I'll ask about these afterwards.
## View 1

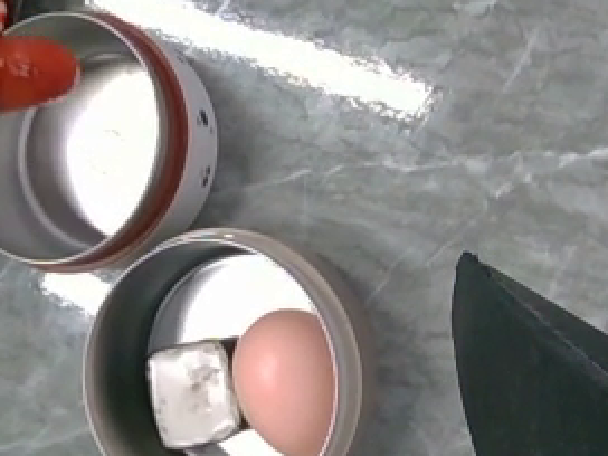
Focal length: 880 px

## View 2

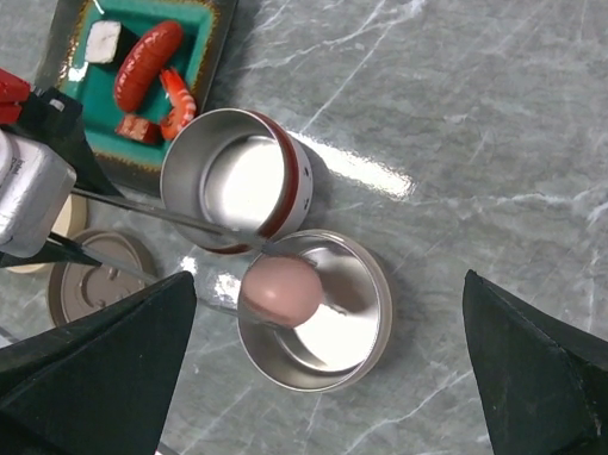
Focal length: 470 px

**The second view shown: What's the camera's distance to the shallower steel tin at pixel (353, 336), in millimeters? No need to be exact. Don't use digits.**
Three hundred sixty-three millimetres

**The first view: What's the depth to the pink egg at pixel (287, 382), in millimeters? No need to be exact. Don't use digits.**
Three hundred thirty-five millimetres

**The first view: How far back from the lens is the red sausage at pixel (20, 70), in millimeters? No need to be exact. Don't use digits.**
Three hundred thirteen millimetres

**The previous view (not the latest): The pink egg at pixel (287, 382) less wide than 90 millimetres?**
Yep

